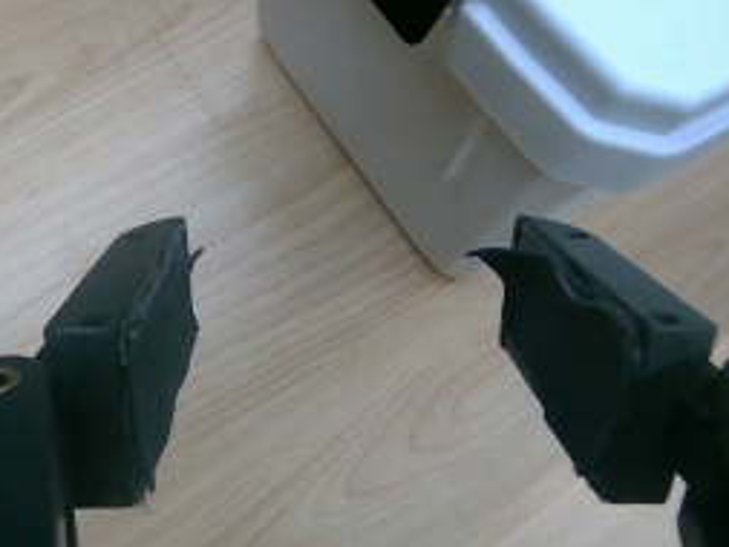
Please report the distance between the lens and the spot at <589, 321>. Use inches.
3.5 in
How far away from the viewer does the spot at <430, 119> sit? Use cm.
20.6 cm
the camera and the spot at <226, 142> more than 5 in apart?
Yep
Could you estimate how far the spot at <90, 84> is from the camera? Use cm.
27.7 cm
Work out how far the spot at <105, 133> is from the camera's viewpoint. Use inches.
10.6 in
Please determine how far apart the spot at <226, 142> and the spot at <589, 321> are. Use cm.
22.2 cm
